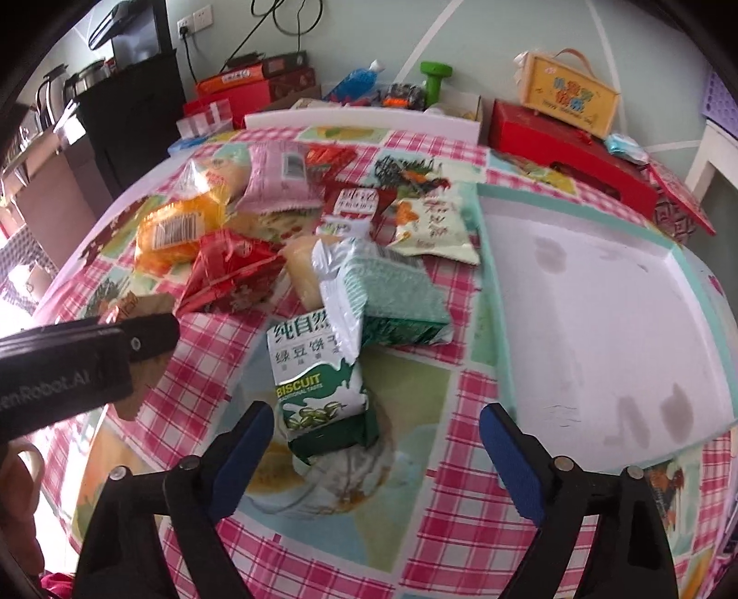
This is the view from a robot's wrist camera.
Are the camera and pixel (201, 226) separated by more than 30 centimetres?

nope

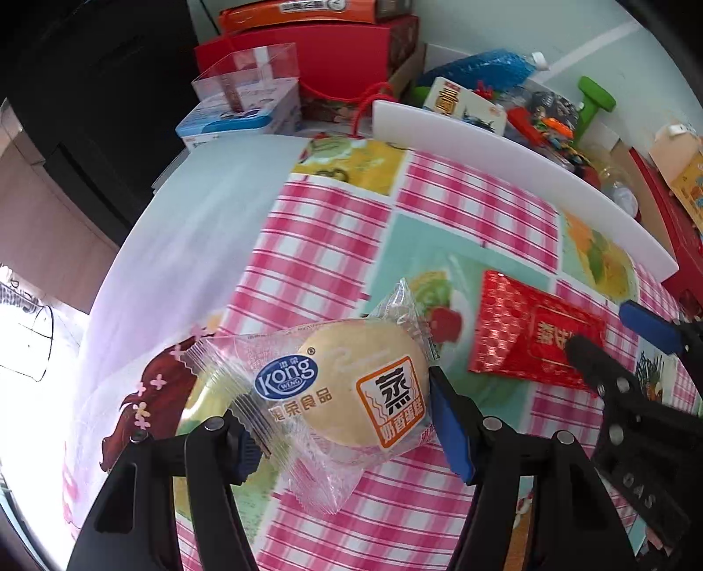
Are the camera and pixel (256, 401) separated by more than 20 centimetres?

nope

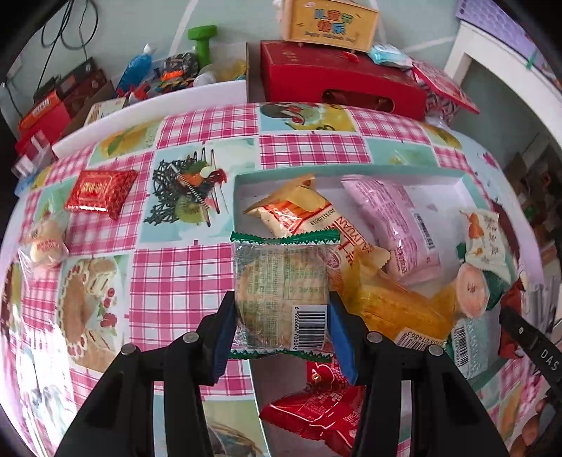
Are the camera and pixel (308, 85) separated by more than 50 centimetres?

nope

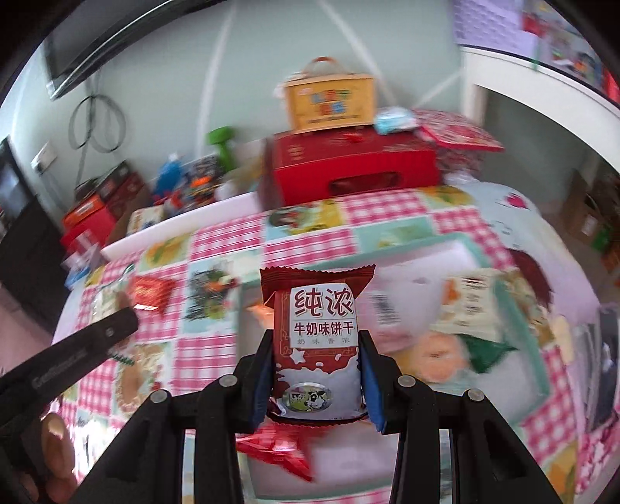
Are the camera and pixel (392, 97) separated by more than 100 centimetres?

nope

